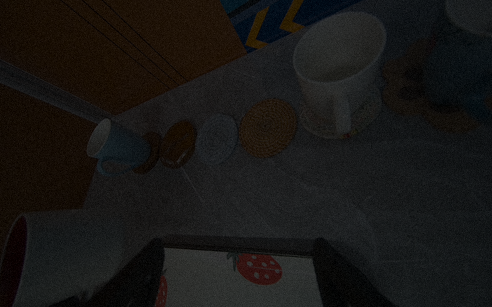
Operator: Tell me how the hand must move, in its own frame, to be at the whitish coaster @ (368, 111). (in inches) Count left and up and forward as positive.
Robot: -6.9, 1.0, 6.5
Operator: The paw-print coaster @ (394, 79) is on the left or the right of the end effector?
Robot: right
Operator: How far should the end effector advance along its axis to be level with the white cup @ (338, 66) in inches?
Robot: 7.1
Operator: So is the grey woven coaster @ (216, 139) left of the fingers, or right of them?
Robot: left
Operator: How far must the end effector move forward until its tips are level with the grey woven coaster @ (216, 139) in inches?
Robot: 10.3
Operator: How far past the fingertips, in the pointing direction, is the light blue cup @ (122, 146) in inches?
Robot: 10.8
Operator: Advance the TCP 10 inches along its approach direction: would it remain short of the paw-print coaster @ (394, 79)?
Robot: nope
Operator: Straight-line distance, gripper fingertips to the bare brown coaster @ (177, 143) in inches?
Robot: 13.4
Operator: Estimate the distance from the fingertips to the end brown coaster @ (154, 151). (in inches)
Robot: 15.7
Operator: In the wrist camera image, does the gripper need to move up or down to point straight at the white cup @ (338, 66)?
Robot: up
